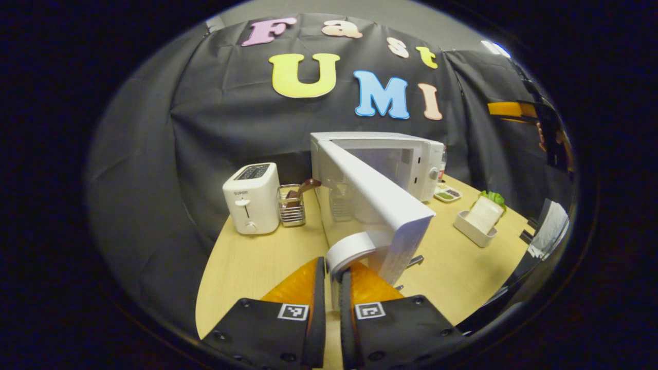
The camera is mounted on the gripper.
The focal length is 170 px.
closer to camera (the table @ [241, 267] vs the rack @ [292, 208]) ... the table
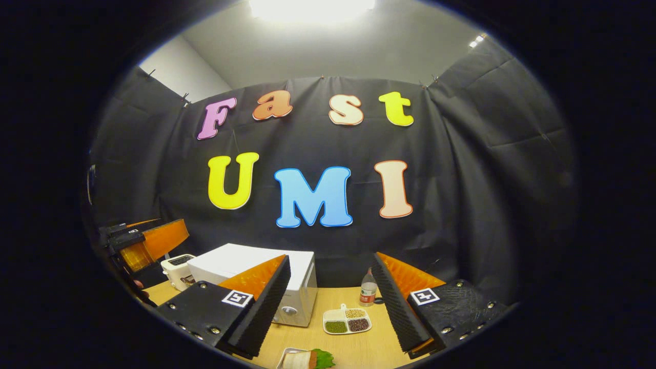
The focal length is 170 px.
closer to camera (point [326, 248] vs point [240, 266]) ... point [240, 266]
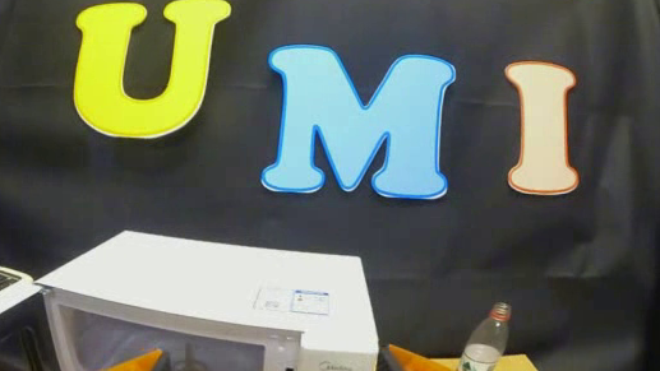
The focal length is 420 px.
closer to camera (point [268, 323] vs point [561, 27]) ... point [268, 323]
